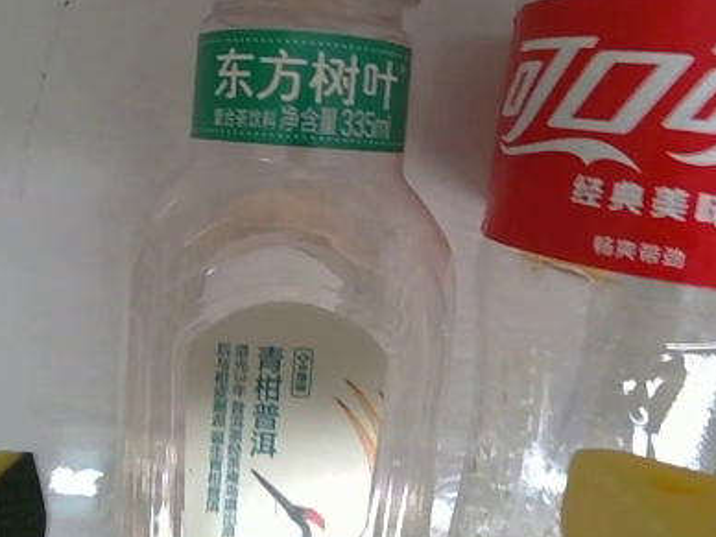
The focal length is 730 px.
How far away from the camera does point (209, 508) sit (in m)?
0.116

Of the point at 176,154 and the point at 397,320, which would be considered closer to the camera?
the point at 397,320

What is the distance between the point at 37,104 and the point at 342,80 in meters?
0.079

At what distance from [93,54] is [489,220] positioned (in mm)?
94

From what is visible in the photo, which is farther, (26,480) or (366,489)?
(366,489)

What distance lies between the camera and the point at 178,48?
15.8 centimetres

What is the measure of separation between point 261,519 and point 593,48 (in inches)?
3.72

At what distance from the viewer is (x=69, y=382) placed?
0.169 meters

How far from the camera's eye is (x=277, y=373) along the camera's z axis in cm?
11.3

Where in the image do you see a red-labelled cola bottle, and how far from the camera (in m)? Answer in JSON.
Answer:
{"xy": [676, 144], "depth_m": 0.118}

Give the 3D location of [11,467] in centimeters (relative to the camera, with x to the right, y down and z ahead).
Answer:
(-4.1, 2.4, 8.4)

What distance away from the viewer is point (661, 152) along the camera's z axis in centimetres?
11.9

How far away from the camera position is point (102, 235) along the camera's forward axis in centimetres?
16.3

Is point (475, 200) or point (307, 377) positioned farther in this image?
point (475, 200)

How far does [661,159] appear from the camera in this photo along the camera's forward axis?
12.0 centimetres

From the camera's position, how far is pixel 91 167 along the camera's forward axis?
6.30 inches

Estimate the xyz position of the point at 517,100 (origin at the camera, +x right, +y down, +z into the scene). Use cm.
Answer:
(2.9, -3.1, 13.6)

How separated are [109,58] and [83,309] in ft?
0.191
